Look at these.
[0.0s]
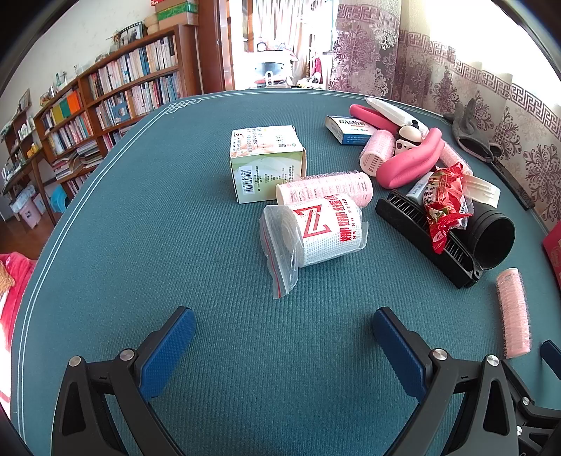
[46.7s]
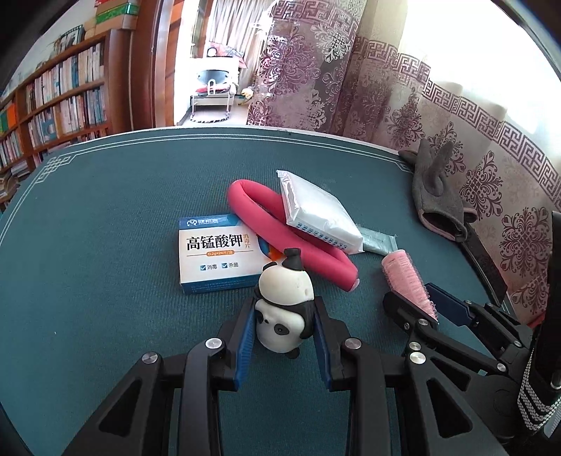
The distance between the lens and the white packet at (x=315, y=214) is 12.3 cm.
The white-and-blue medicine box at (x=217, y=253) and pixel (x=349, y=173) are 21.5 cm apart.
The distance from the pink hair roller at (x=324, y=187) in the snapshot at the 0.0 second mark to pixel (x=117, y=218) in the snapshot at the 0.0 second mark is 19.2 cm.
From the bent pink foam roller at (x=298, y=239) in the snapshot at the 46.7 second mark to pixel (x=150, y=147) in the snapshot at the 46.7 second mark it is 24.5 cm.
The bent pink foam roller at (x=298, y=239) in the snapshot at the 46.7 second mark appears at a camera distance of 13.8 cm.
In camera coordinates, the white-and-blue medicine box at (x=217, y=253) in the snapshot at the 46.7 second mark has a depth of 13.4 cm.
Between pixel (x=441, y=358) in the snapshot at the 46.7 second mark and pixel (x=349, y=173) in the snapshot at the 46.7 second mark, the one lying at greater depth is pixel (x=349, y=173) in the snapshot at the 46.7 second mark.
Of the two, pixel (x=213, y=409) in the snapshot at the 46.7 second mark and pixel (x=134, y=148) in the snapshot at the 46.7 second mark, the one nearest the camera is pixel (x=213, y=409) in the snapshot at the 46.7 second mark.
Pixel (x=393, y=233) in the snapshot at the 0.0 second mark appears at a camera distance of 15.0 cm.
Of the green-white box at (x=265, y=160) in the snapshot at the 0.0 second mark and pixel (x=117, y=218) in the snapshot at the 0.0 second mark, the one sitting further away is pixel (x=117, y=218) in the snapshot at the 0.0 second mark.
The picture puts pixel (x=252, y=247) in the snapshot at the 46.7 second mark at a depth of 14.4 cm.
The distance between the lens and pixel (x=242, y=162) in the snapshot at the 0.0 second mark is 13.8 cm.
